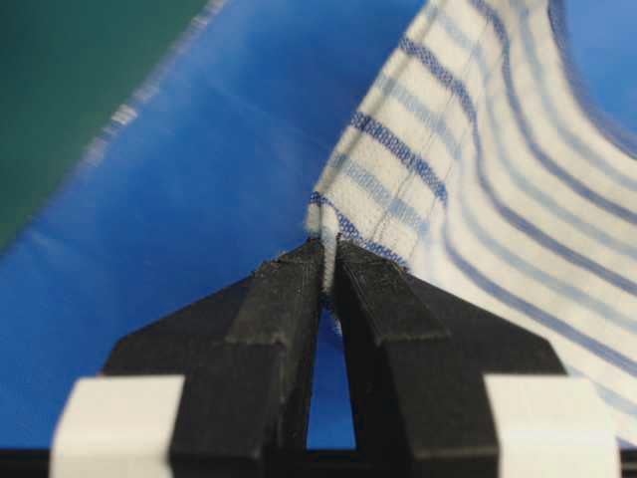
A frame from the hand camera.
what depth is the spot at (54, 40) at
Seen from the camera, the spot at (54, 40) lies at a depth of 0.250 metres.

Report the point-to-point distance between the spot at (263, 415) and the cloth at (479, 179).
Going straight from the spot at (263, 415) to the cloth at (479, 179) covers 0.166 metres.

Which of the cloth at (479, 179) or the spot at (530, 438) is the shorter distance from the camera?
Between the spot at (530, 438) and the cloth at (479, 179), the nearer to the camera turns out to be the spot at (530, 438).

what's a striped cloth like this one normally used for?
a cloth like this is normally used for wiping or drying things.

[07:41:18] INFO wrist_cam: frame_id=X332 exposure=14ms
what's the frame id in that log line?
the frame id is X332.

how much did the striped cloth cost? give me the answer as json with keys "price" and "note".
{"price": null, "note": "can't tell the price from the photo"}

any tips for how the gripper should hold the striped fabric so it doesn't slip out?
pinch a good bit of the fabric firmly between the fingertips and lift it slowly.

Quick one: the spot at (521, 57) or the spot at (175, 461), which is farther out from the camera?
Between the spot at (175, 461) and the spot at (521, 57), the more distant from the lens is the spot at (521, 57).

